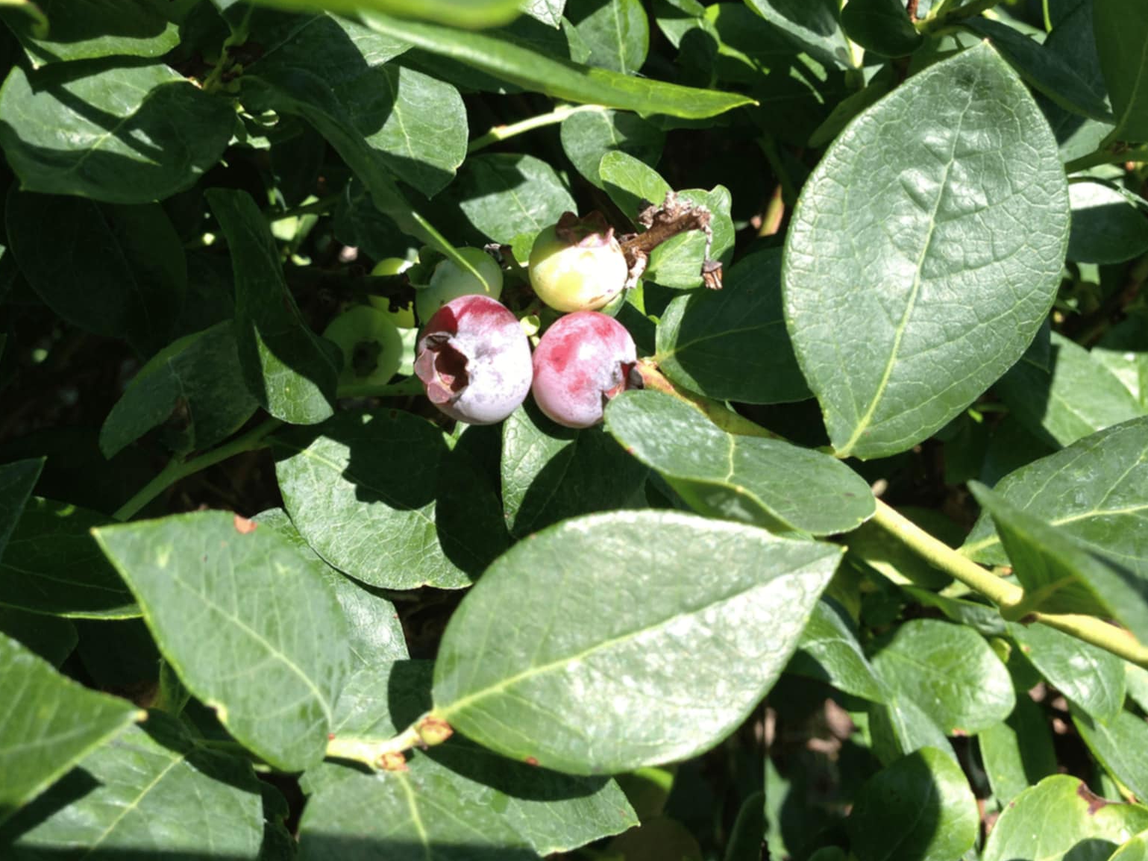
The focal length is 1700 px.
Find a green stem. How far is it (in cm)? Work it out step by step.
Position in the image: (195, 466)
Endpoints: (114, 512), (278, 420)
Size in the image = sqrt((278 - 114)^2 + (512 - 420)^2) = 188 px
Real size: about 2.2 cm
Distance from the camera = focal length * real size / size in the image = 1700 * 2.2 / 188 = 19.9 cm
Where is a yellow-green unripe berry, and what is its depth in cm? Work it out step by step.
Position in the image: (576, 265)
Endpoints: (529, 253), (626, 275)
Size in the image = sqrt((626 - 529)^2 + (275 - 253)^2) = 99 px
Real size: about 1.0 cm
Distance from the camera = focal length * real size / size in the image = 1700 * 1.0 / 99 = 17.2 cm
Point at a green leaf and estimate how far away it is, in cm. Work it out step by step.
Position in the image: (924, 253)
Endpoints: (849, 453), (996, 56)
Size in the image = sqrt((996 - 849)^2 + (453 - 56)^2) = 423 px
Real size: about 4.4 cm
Distance from the camera = focal length * real size / size in the image = 1700 * 4.4 / 423 = 17.7 cm
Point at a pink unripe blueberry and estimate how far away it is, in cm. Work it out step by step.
Position in the image: (474, 360)
Endpoints: (462, 296), (487, 423)
Size in the image = sqrt((487 - 462)^2 + (423 - 296)^2) = 129 px
Real size: about 1.3 cm
Distance from the camera = focal length * real size / size in the image = 1700 * 1.3 / 129 = 17.1 cm
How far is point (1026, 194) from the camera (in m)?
0.177
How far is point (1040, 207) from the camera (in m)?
0.177
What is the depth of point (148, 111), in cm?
16.8
